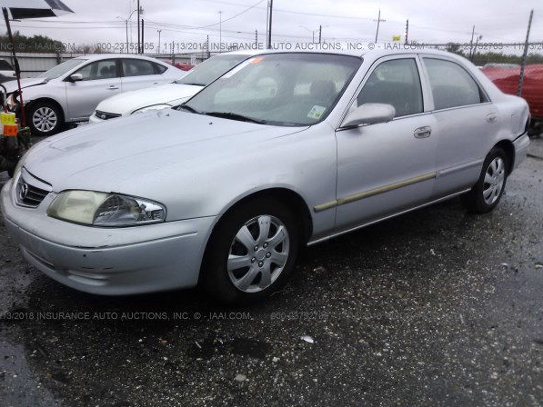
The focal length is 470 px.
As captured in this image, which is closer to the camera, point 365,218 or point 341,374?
point 341,374

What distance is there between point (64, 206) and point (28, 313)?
31.2 inches

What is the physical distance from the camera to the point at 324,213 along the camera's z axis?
3.08 m

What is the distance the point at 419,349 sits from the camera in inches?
101

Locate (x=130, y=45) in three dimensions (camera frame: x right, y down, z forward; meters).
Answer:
(-10.56, -11.81, 35.40)

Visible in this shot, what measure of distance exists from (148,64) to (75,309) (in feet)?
25.6

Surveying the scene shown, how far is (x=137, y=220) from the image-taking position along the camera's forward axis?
2357 millimetres

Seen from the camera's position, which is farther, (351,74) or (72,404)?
(351,74)

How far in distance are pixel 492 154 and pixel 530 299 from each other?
5.78 ft

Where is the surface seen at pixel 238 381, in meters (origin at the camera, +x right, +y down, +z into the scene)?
(-0.16, 0.86, 2.28)

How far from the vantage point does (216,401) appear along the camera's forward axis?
214 cm

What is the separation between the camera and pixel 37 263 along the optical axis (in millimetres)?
2648

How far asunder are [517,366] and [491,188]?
257cm

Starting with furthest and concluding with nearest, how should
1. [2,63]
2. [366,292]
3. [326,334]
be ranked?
[2,63], [366,292], [326,334]

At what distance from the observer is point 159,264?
2395mm

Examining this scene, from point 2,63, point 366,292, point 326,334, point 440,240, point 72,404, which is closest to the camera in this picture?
point 72,404

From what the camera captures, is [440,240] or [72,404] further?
[440,240]

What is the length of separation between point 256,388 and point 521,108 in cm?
404

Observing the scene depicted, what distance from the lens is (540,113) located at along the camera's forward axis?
379 inches

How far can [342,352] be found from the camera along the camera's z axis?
2520mm

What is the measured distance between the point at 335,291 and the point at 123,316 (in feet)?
4.47

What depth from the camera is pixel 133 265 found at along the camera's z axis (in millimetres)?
2341

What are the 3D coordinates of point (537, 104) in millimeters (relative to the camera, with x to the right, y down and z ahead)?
(5372, -1990, 9649)
